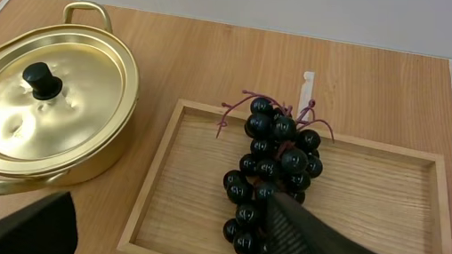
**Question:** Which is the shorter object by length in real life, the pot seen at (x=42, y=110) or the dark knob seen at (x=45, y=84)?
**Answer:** dark knob

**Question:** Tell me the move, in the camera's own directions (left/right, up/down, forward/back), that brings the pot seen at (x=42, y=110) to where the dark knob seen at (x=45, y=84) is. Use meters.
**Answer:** right 0.005; up 0.022; back 0.003

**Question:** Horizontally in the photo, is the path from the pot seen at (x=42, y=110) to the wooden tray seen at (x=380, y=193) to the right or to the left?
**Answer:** right

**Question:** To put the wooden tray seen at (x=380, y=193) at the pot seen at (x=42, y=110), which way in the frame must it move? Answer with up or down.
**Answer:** up

